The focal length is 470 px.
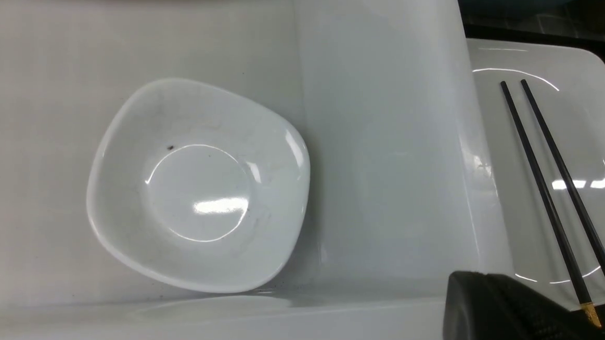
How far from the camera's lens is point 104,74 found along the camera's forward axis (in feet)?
1.019

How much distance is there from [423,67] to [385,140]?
0.153 feet

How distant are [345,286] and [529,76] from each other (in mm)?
293

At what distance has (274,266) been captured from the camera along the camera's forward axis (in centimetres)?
28.1

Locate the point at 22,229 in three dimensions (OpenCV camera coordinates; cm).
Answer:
(-15.9, 3.4, 26.9)

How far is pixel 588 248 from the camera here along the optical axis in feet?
1.342

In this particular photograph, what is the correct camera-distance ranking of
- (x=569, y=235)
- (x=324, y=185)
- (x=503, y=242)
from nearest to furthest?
(x=503, y=242) < (x=324, y=185) < (x=569, y=235)

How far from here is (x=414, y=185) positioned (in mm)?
241

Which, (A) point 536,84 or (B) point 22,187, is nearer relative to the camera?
(B) point 22,187

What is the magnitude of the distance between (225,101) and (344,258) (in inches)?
4.97

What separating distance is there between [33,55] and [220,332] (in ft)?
0.767

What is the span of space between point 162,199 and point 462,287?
224 millimetres

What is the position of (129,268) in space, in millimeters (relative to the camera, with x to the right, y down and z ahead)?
(-103, 59, 281)

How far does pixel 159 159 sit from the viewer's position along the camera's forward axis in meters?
0.295

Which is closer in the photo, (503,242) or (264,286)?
(503,242)

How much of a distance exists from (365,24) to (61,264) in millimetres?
226

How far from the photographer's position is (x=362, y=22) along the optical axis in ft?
0.945

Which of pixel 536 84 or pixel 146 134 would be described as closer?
pixel 146 134

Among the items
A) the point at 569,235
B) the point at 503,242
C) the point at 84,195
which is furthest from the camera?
the point at 569,235

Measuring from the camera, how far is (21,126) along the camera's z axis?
28.4 centimetres

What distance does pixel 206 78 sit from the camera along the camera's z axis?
33.5cm

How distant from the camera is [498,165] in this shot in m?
0.402

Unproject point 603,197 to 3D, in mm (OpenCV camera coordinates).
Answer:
(281, 26, 438)
